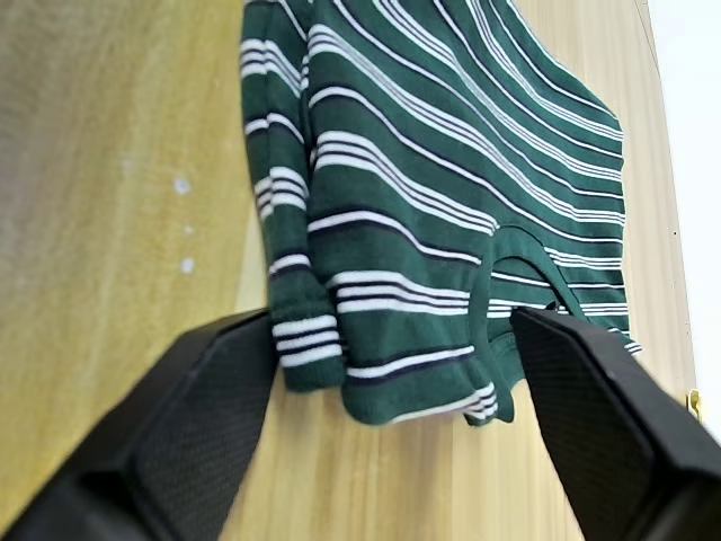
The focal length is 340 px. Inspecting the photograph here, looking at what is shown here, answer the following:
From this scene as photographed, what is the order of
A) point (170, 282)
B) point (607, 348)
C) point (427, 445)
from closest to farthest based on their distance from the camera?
point (607, 348), point (170, 282), point (427, 445)

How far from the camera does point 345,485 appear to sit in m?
0.12

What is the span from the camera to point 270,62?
0.11m

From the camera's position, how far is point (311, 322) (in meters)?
0.10

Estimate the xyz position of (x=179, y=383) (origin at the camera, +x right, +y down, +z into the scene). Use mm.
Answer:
(-33, 17, 60)

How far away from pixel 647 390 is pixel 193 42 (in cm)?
14.3

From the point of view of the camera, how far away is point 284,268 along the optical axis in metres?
0.10

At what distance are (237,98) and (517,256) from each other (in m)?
0.16

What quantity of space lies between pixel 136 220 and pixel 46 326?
3.2 centimetres

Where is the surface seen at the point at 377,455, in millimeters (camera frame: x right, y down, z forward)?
(5, 65, 132)

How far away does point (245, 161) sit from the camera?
0.11 meters

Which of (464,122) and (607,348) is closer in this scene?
(607,348)

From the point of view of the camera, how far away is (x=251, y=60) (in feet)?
0.35

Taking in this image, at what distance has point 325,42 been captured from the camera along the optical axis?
10.9cm

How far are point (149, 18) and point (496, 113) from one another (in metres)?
0.16

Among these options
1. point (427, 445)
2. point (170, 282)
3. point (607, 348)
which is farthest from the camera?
point (427, 445)

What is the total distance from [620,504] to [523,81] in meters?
0.24

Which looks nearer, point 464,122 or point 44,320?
point 44,320

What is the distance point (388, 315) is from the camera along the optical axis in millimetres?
103

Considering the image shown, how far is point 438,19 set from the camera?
0.15 metres

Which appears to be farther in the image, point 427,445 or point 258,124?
point 427,445

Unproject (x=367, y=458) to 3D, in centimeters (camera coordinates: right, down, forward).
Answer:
(0.1, 6.4, 12.8)

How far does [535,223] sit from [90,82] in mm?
213
